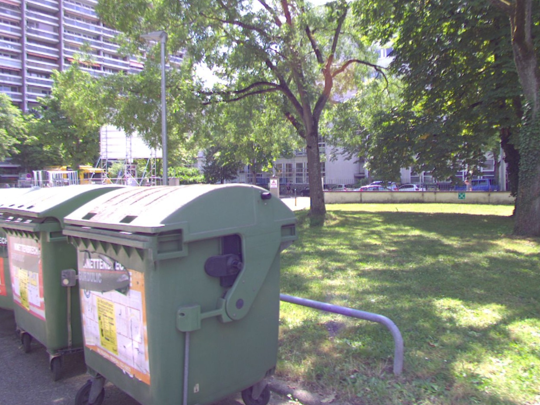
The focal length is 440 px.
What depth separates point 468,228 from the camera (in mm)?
11339

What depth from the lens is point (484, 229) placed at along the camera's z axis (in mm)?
11111

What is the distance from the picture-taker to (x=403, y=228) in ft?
39.1

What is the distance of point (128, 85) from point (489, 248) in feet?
35.1

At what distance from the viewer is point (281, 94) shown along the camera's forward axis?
17829mm

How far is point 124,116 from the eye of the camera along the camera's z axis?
12.5 m

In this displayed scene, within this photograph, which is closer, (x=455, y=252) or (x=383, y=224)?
(x=455, y=252)

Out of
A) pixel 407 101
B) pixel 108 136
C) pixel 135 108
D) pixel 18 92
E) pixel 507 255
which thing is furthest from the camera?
pixel 18 92

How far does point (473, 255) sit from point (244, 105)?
1168cm

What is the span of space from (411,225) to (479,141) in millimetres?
3870

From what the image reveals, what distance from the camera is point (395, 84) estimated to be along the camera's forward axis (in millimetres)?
20363

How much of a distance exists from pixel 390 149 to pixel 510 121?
26.4 feet

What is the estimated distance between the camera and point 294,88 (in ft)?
57.7

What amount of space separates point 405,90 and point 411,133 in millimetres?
2693

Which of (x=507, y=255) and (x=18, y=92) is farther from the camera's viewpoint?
(x=18, y=92)

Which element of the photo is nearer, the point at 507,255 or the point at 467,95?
the point at 507,255

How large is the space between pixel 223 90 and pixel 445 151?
26.6 feet

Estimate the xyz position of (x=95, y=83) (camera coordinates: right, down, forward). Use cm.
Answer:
(-498, -332, 1250)

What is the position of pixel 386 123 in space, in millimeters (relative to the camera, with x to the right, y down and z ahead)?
(4889, -3205, 17816)

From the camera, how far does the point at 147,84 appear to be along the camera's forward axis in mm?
12952

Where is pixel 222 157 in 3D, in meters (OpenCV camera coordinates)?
(-5.47, -5.18, 51.25)

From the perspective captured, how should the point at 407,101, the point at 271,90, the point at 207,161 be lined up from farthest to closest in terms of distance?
the point at 207,161 > the point at 407,101 > the point at 271,90

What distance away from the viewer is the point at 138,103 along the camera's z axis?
12.6 metres
